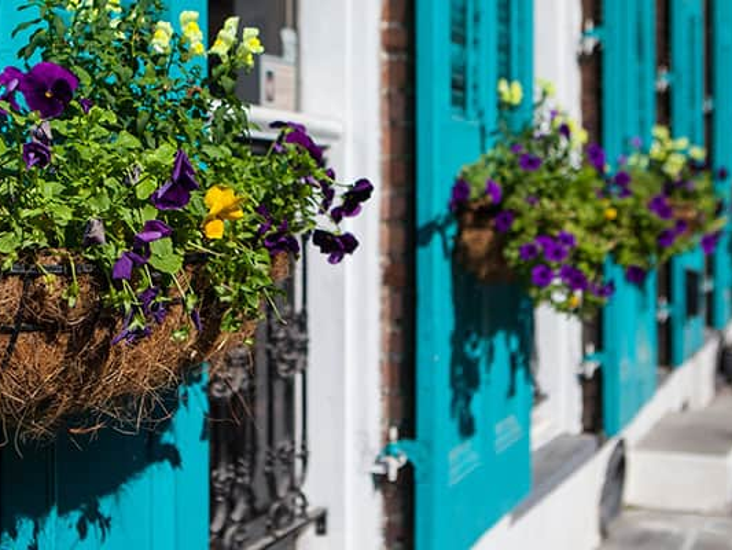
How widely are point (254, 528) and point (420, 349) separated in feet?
2.23

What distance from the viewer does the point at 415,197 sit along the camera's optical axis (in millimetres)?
3659

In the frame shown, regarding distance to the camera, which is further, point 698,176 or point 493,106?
point 698,176

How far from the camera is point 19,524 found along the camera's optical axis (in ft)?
7.36

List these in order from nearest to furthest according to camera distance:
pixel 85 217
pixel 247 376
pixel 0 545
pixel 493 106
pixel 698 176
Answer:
pixel 85 217
pixel 0 545
pixel 247 376
pixel 493 106
pixel 698 176

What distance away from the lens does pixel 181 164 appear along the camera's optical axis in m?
1.75

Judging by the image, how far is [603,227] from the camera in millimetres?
3952

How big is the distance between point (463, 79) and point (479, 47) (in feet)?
0.62

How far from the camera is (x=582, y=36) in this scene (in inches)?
228

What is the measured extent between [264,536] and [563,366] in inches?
103

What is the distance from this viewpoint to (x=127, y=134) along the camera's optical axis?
6.19ft

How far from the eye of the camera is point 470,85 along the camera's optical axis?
12.9 feet

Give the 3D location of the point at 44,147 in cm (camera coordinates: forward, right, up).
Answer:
(173, -42, 17)

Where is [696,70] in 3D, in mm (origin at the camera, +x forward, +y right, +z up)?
(8184, 2022, 1247)

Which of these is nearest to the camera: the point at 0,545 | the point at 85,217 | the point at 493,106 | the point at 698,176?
the point at 85,217

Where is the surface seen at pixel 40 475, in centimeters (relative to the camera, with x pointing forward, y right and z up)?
(229, -57, -35)

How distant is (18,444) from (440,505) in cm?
172

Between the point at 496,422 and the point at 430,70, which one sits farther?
the point at 496,422

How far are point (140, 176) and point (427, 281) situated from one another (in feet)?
6.32

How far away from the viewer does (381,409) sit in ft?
12.3

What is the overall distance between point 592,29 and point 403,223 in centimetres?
252

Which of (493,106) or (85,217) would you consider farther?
(493,106)

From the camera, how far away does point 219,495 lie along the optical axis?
10.9ft
